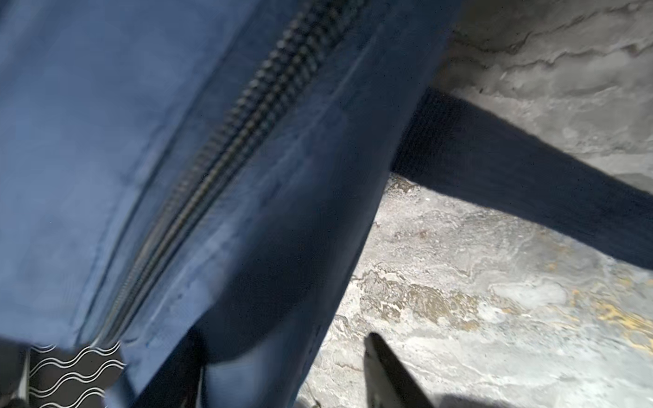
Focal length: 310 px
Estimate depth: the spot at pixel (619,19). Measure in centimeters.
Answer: ~16.7 centimeters.
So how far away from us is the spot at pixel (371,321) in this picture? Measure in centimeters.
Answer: ~32.7 centimeters.
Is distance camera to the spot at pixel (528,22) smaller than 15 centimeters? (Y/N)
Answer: N.
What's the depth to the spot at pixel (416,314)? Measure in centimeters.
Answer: ~28.5 centimeters.
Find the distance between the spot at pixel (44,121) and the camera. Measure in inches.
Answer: ~1.9 inches.
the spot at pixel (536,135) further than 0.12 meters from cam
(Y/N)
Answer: Y.
